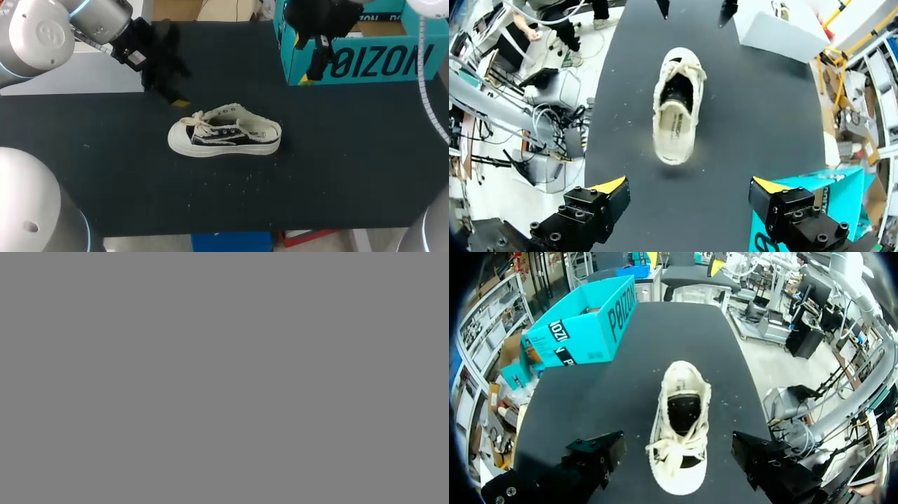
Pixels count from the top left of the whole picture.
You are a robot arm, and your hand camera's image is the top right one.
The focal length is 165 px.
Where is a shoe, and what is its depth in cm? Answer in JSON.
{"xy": [675, 106], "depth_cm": 29.1}
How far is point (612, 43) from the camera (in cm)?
39.0
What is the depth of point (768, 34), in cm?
38.0
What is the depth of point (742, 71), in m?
0.418
